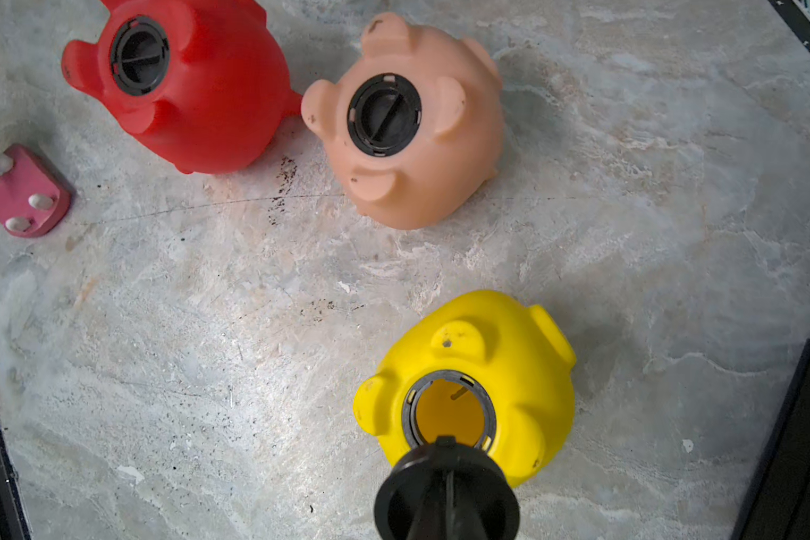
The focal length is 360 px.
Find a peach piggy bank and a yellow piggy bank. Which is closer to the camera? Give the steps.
Peach piggy bank: pixel (407, 123), depth ≈ 20.3 cm
Yellow piggy bank: pixel (471, 378), depth ≈ 17.8 cm
Depths: 17.8 < 20.3
Answer: yellow piggy bank
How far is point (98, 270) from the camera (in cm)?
29.5
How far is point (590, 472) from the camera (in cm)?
26.2
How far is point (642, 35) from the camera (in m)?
0.311
